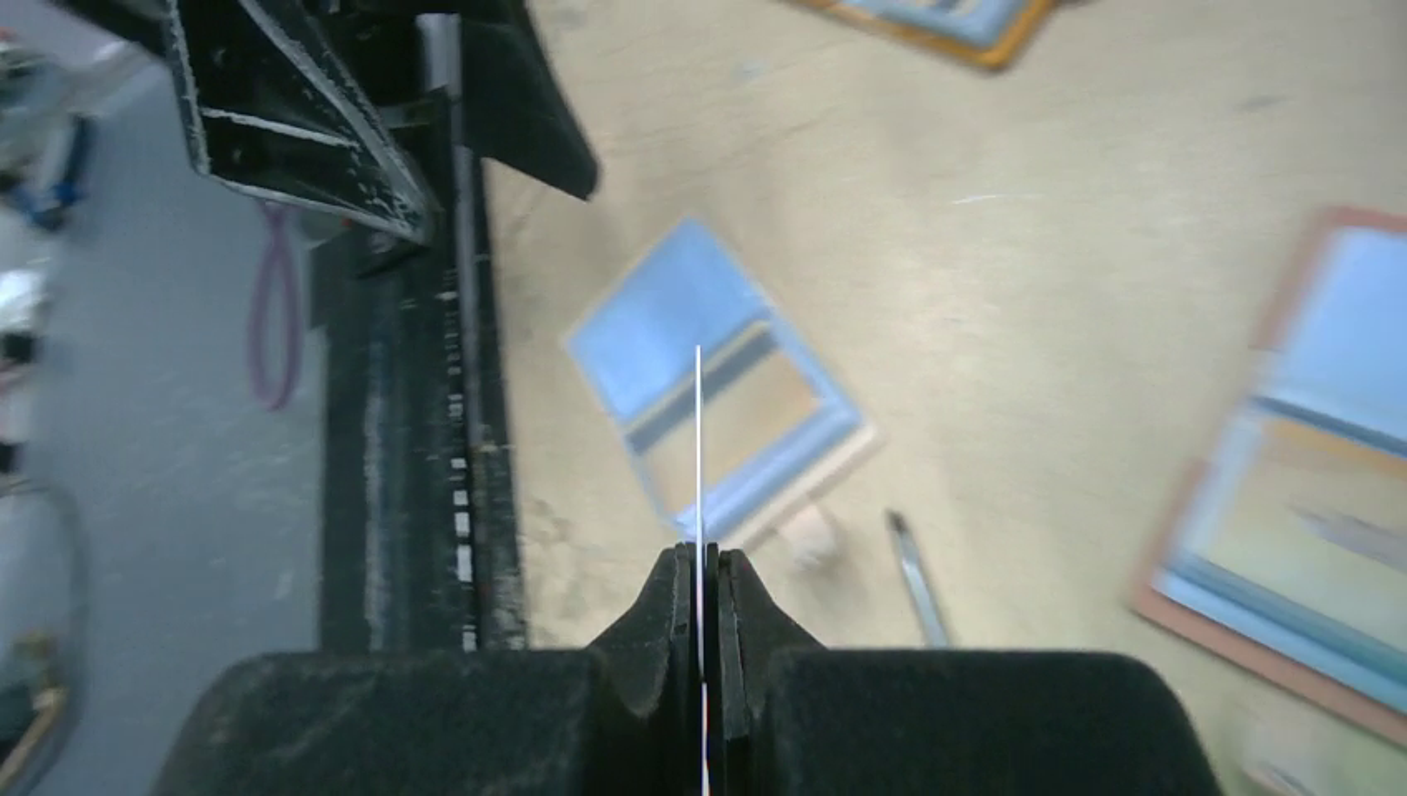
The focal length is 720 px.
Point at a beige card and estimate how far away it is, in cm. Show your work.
Pixel: (1311, 529)
Opposite edges: (1302, 604), (1372, 448)
Span in the image = √((1372 − 1302)² + (604 − 448)²) = 171 px
Real span ≈ 5.4 cm
Depth = focal length × real span / span in the image = 720 × 5.4 / 171 = 22.7 cm
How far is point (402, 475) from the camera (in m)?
0.42
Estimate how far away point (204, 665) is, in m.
0.45
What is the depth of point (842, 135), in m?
0.35
